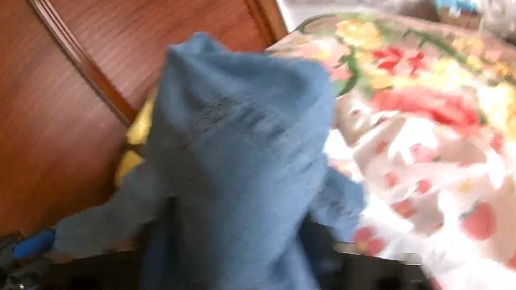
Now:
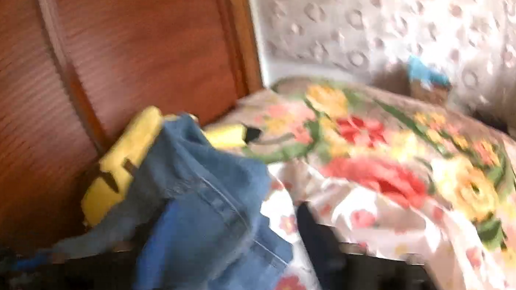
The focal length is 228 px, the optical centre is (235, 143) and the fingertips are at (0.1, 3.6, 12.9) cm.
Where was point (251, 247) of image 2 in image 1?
[319, 193]
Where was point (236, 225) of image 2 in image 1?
[294, 159]
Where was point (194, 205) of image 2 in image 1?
[228, 140]
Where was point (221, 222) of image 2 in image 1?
[274, 158]
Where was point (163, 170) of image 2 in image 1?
[180, 102]
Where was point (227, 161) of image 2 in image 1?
[270, 68]
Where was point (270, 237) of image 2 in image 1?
[335, 179]
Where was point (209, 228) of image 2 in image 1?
[258, 169]
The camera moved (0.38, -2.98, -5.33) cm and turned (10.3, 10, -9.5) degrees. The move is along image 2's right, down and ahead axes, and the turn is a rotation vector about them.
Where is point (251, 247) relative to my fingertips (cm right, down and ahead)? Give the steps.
In image 1: (319, 193)
Lens distortion: too large to triangulate
Depth by eye ≈ 18.1 cm
Right of the camera ≈ 1.4 cm
Down from the camera ≈ 9.0 cm
Offset = (right, down, depth) − fingertips = (1.4, 9.0, 18.1) − (0.1, 3.6, 12.9) = (1.3, 5.4, 5.2) cm
If I closed now, would that point be between the fingertips? no
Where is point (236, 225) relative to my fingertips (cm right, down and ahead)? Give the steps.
In image 1: (294, 159)
Lens distortion: too large to triangulate
Depth by eye ≈ 15.0 cm
Right of the camera ≈ 0.1 cm
Down from the camera ≈ 5.7 cm
Offset = (right, down, depth) − fingertips = (0.1, 5.7, 15.0) − (0.1, 3.6, 12.9) = (0.0, 2.1, 2.1) cm
If I closed now, would that point be between the fingertips? no
